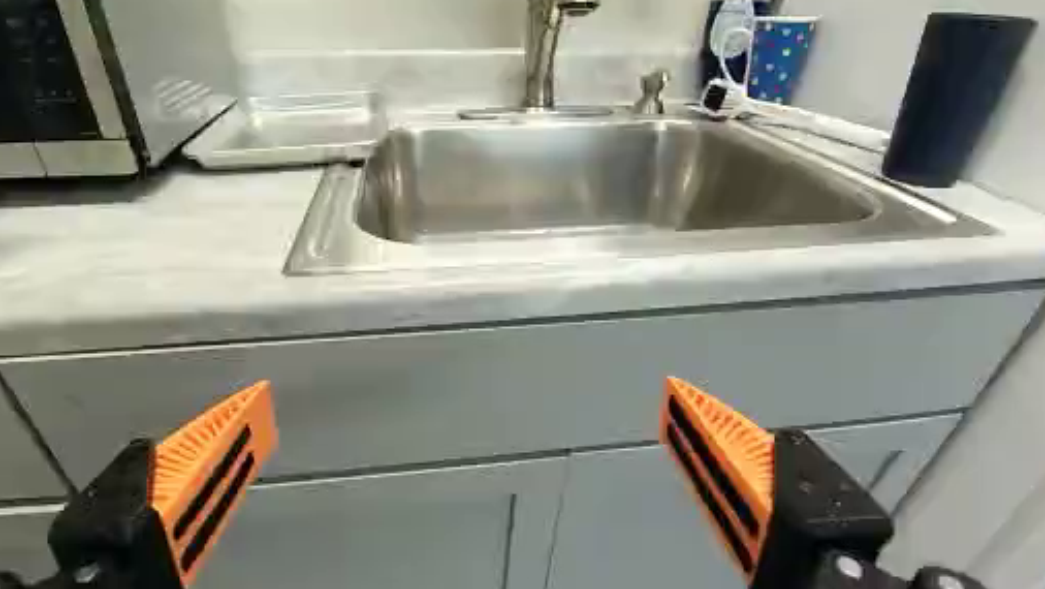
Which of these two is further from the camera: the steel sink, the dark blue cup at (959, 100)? The steel sink.
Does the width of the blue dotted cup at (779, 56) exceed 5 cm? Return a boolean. True
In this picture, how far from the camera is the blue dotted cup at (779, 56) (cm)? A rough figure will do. 74 cm.
